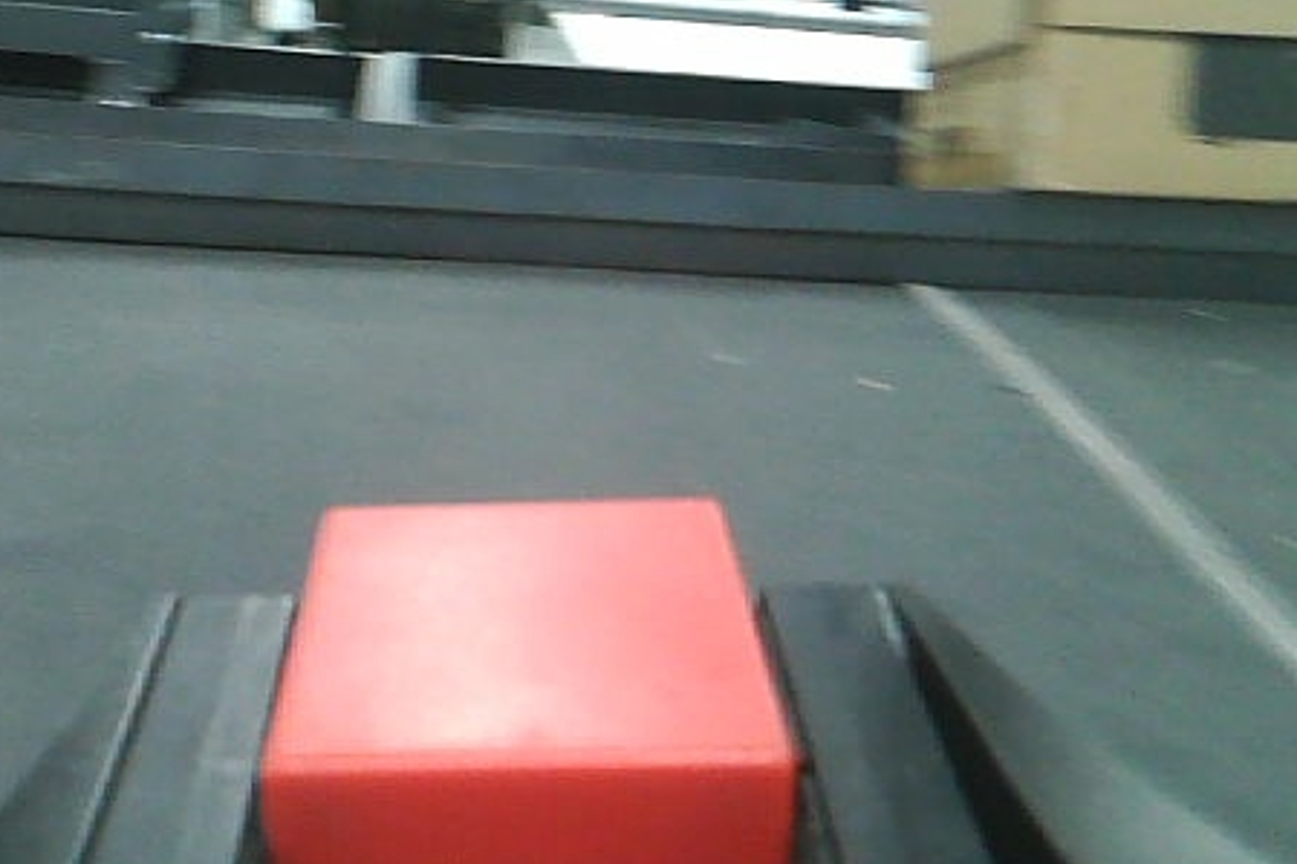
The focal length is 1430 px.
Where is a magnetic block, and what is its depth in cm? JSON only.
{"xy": [527, 761], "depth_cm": 8.9}
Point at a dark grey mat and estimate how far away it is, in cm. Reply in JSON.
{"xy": [24, 463], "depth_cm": 74.2}
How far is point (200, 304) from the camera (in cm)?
97.6
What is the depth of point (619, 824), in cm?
9.0
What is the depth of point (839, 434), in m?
0.85
